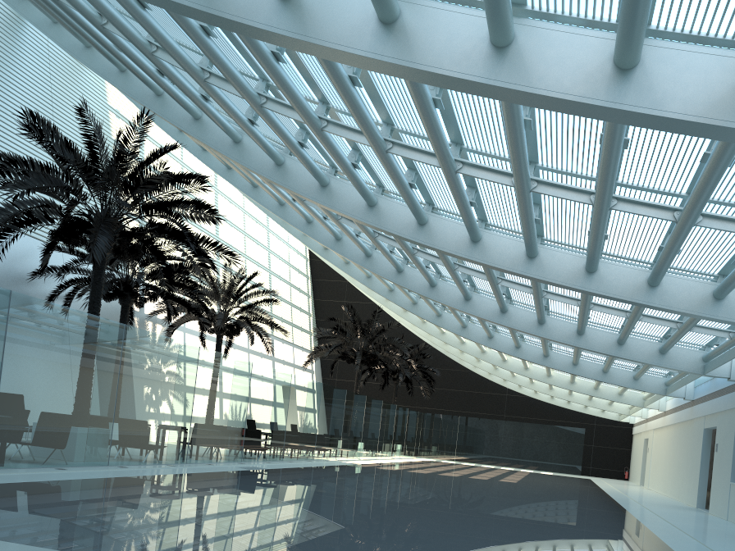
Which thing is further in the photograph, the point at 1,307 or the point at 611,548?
the point at 1,307

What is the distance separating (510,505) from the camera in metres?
14.0

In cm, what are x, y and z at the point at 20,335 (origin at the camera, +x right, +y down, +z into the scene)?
(-523, 91, 1089)

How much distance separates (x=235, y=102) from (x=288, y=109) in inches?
103

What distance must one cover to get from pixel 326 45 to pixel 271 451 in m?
15.4

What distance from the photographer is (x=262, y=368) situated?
19.4 meters

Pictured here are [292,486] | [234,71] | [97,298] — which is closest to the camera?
[234,71]

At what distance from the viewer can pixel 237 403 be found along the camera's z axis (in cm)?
1790

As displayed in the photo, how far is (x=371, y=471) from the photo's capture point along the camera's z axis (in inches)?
844

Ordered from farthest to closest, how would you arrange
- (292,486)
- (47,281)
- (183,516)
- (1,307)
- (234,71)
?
(47,281) → (292,486) → (1,307) → (234,71) → (183,516)

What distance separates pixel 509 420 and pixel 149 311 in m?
22.8

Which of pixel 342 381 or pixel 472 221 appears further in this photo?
pixel 342 381

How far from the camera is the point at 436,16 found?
20.2 ft

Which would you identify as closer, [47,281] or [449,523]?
[449,523]

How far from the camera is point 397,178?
10.4 metres

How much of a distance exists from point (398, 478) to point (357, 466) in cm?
416

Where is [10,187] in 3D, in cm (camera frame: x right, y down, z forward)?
(-594, -142, 1252)

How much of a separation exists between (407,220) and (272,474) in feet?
22.7

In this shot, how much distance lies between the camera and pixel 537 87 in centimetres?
580

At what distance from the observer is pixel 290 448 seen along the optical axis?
2144cm

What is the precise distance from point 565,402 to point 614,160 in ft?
114

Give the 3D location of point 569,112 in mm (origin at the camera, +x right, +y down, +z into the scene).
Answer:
(1583, -1246, 5900)

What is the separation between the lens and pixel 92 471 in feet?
38.7
